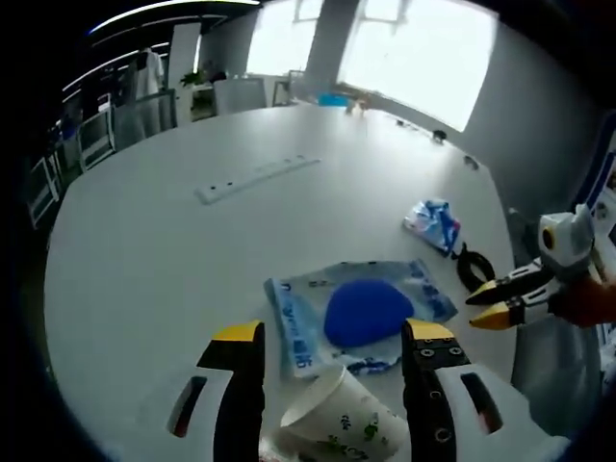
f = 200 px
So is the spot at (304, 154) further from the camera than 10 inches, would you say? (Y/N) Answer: Y.
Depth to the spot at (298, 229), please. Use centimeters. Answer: Around 29.6 centimeters.
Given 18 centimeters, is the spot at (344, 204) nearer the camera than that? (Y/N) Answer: N.
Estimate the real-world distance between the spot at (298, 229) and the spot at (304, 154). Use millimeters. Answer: About 279 millimeters, straight-line.
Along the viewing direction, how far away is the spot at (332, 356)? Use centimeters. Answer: 17.2 centimeters.
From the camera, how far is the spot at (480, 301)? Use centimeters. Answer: Looks like 19.8 centimeters.
